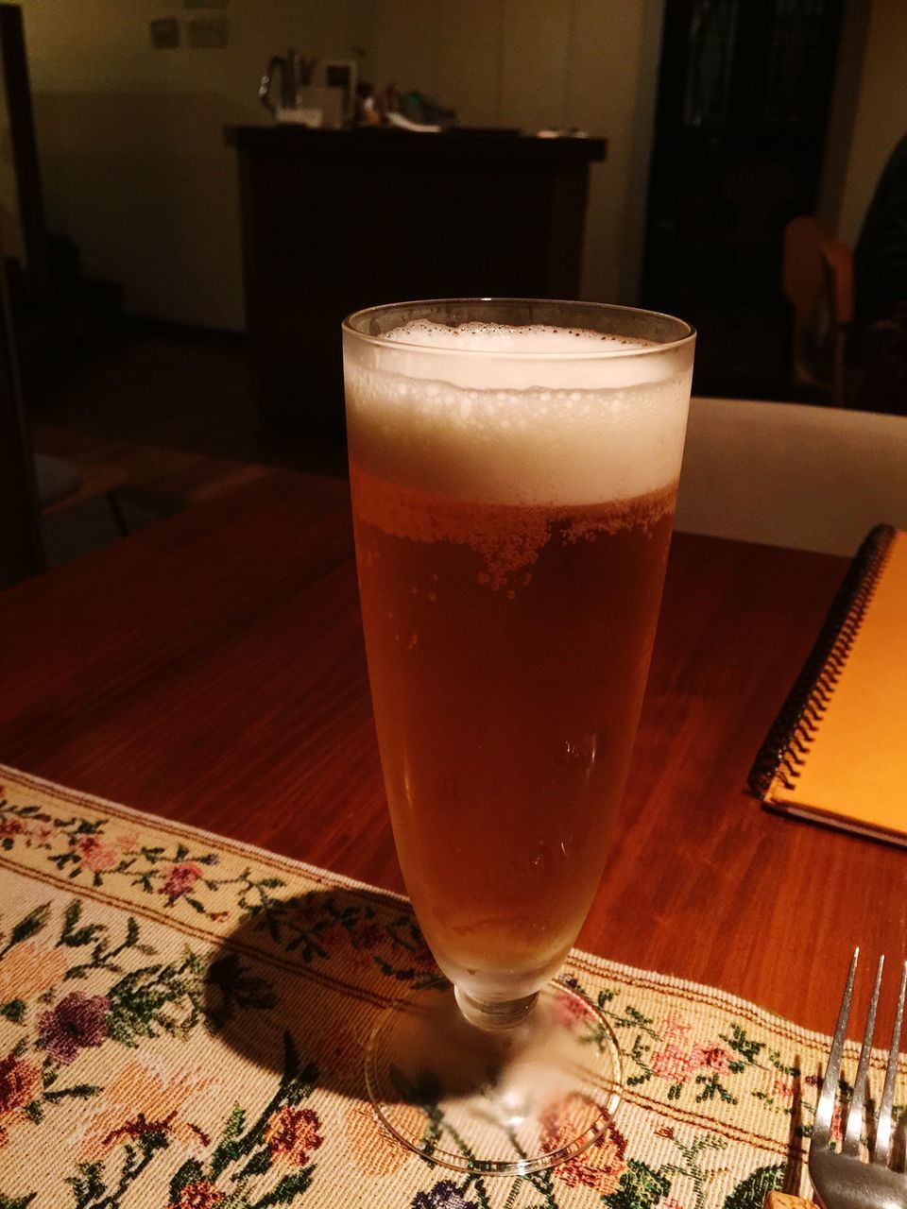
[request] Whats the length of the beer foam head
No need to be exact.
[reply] 70 millimeters.
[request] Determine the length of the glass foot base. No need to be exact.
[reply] I'd say 62 millimeters.
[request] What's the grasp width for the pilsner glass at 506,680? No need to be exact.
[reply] Somewhere near 59 millimeters.
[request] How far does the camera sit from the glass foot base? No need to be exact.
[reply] 368 millimeters or so.
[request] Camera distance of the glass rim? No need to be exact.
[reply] Maybe 297 millimeters.
